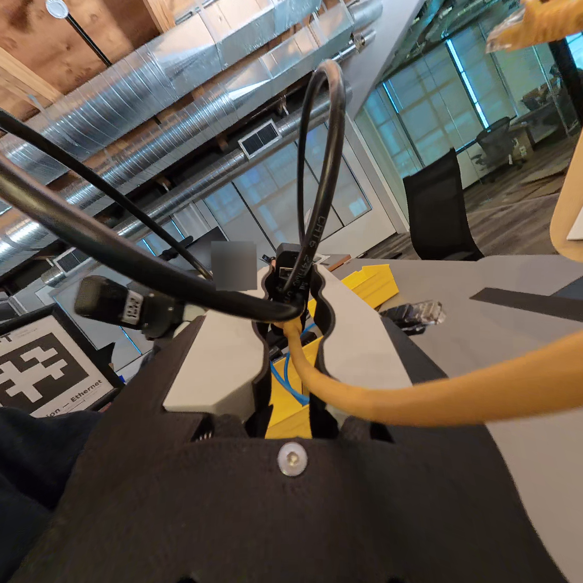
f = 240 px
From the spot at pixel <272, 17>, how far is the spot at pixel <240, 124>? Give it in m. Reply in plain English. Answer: The spot at pixel <272, 17> and the spot at pixel <240, 124> sit about 1.87 m from each other.
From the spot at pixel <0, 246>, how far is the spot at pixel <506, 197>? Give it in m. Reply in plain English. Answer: The spot at pixel <0, 246> and the spot at pixel <506, 197> sit about 6.40 m from each other.
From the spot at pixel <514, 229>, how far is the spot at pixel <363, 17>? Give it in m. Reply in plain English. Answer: The spot at pixel <514, 229> and the spot at pixel <363, 17> sit about 3.01 m from each other.
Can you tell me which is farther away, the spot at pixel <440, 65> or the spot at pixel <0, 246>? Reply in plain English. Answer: In terms of distance to the camera, between the spot at pixel <440, 65> and the spot at pixel <0, 246> the larger belongs to the spot at pixel <440, 65>.
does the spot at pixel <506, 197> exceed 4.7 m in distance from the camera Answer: Nope
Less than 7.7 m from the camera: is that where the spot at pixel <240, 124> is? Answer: Yep
